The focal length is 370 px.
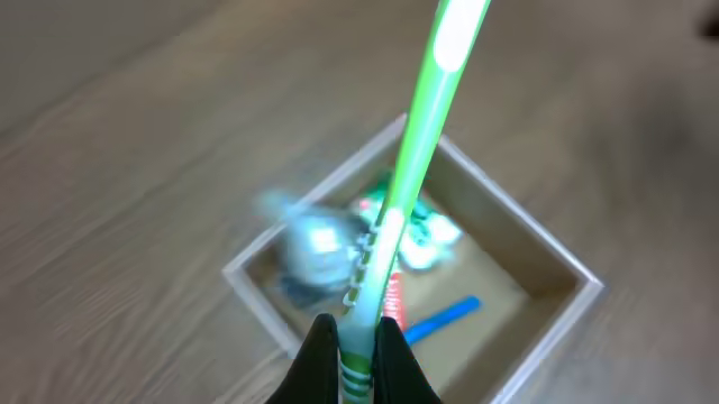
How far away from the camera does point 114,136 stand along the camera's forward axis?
39.9 centimetres

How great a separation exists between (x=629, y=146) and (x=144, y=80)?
0.558m

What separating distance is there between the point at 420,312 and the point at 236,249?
18.9 cm

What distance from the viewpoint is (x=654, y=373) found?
32.9 centimetres

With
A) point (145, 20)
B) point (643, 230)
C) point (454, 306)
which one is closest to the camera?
point (454, 306)

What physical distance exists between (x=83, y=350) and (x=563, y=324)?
0.404 meters

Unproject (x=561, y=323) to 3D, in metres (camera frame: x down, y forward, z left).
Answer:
(0.082, 0.247, -0.137)

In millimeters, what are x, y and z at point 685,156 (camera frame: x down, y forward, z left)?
(-52, 398, -359)

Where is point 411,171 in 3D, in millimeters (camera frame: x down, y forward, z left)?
(-7, 82, -11)

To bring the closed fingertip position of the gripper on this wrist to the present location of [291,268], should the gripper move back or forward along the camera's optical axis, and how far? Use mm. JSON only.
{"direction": "forward", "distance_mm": 147}

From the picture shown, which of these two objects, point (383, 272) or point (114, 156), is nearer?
point (383, 272)

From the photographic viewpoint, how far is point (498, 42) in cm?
44.5

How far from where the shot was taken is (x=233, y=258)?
358 millimetres

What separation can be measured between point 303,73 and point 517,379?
37.0 cm

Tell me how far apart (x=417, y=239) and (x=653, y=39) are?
40.8cm

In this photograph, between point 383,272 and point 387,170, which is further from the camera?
point 387,170

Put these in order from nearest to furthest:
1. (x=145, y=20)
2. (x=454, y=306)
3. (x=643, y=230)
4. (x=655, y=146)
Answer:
(x=454, y=306), (x=643, y=230), (x=655, y=146), (x=145, y=20)

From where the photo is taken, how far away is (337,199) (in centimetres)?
31.2

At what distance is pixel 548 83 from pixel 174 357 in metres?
0.492

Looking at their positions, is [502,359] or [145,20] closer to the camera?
[502,359]

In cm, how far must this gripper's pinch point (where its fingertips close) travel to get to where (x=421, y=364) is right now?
26.5

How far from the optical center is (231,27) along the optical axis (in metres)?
0.448

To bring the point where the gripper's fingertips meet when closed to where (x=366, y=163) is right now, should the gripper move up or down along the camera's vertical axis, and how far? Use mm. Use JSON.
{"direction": "up", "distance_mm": 66}

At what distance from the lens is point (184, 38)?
0.441 metres

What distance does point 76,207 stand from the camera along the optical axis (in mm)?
374

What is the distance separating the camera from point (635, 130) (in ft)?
1.339

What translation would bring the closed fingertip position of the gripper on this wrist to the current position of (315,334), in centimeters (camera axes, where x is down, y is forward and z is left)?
(-0.5, -1.6, 0.9)
